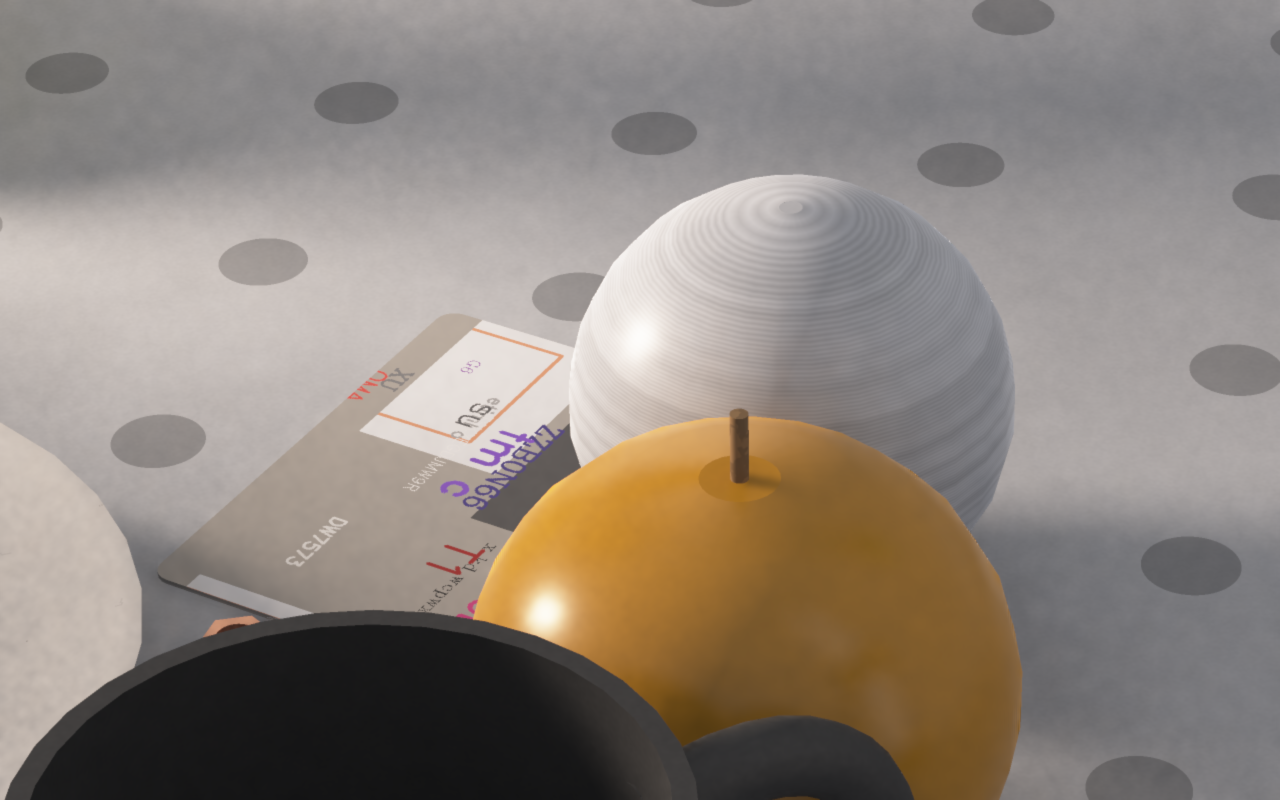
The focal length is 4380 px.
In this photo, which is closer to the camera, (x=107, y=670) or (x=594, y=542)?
(x=594, y=542)

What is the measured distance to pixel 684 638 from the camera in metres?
0.56

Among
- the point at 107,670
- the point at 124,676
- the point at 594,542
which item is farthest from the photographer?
the point at 107,670

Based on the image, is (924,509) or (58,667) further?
(58,667)

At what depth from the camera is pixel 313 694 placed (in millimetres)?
542

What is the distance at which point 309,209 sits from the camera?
30.21 inches

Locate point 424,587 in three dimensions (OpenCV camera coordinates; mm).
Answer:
(-33, 29, 672)

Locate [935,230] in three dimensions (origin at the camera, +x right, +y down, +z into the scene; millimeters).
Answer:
(44, -25, 646)

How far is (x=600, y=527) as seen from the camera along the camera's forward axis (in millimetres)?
572

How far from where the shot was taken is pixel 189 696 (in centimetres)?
53.5

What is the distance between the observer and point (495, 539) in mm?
682

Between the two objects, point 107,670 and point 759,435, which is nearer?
point 759,435

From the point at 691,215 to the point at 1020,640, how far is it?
0.270 feet

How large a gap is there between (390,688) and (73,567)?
0.404 feet

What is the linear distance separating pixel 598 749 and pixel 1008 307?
8.77 inches

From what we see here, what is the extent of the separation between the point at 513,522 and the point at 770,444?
0.11 metres

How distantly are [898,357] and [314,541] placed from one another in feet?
0.36

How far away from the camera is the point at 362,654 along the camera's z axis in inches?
21.25

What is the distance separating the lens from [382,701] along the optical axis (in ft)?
1.78

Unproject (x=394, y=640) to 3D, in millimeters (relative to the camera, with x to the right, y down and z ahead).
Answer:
(-30, 30, 538)

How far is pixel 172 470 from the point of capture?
2.300 feet

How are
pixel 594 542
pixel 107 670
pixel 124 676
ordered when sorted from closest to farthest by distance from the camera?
1. pixel 124 676
2. pixel 594 542
3. pixel 107 670

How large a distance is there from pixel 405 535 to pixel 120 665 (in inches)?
2.70
